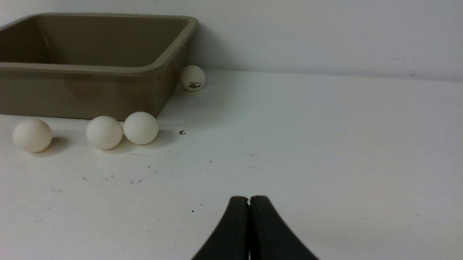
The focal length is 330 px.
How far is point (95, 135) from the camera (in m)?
0.380
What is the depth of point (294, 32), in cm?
55.0
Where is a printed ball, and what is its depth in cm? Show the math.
Pixel: (193, 78)
Opposite edges: (192, 65), (192, 91)
Size in the image = 91 − 65 = 26 px
Physical size ≈ 4.1 cm
Depth = focal length × physical size / size in the image = 330 × 4.1 / 26 = 52.0 cm
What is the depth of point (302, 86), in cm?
53.5
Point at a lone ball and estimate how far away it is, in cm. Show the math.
Pixel: (32, 135)
Opposite edges: (24, 150), (40, 120)
Size in the image = √((40 − 24)² + (150 − 120)²) = 34 px
Physical size ≈ 3.9 cm
Depth = focal length × physical size / size in the image = 330 × 3.9 / 34 = 37.9 cm
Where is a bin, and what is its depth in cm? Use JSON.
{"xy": [90, 94], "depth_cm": 42.0}
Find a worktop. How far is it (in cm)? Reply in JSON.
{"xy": [325, 152], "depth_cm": 39.2}
